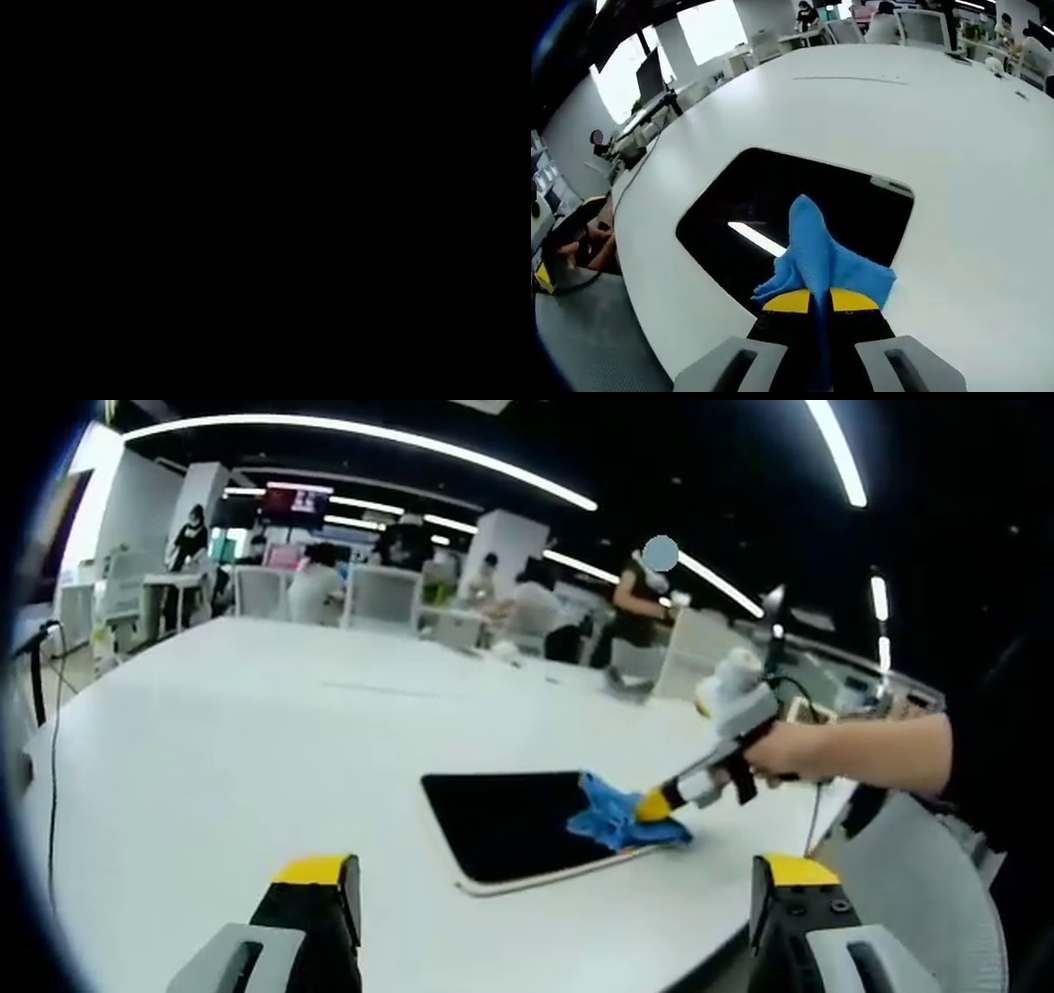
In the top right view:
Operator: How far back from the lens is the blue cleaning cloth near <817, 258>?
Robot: around 11.3 centimeters
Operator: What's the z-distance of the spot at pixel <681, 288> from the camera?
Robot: around 16.4 centimeters
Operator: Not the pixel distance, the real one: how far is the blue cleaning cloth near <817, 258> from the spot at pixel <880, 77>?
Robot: around 43.2 centimeters
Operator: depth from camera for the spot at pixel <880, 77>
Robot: around 35.8 centimeters
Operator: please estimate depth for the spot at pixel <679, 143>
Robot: around 42.8 centimeters
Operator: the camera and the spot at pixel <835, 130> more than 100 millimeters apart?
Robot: yes
